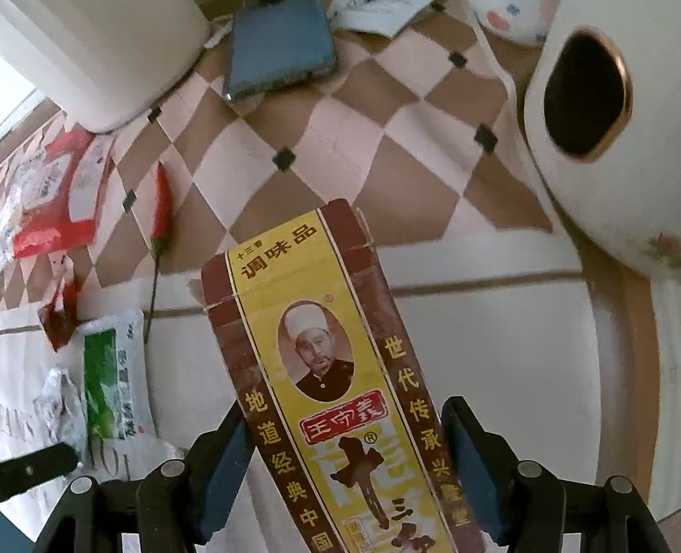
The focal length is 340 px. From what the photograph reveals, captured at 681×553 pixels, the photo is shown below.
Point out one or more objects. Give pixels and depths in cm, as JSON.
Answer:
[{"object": "long yellow-and-brown cardboard spice box", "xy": [334, 389], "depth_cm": 9.8}]

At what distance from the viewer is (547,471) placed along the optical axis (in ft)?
0.209

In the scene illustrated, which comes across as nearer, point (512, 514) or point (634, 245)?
point (512, 514)

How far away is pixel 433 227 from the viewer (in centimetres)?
15.3

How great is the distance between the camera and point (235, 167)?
0.186 meters

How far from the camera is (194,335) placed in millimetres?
161

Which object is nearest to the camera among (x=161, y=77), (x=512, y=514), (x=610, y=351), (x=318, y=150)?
(x=512, y=514)

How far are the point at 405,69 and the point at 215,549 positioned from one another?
0.981 feet

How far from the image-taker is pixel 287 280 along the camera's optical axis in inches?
4.22

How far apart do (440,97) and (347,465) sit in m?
0.191

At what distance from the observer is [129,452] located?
14.9 centimetres

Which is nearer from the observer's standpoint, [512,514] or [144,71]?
[512,514]

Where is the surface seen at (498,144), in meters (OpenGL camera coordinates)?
(0.083, 0.073, -0.159)

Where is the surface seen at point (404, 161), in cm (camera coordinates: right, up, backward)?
(3.2, 5.9, -16.5)

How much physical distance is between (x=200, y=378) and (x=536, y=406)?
16.0 centimetres

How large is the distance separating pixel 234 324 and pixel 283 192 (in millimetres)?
91

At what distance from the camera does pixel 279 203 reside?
17.3cm

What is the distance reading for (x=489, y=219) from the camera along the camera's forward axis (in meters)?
0.149
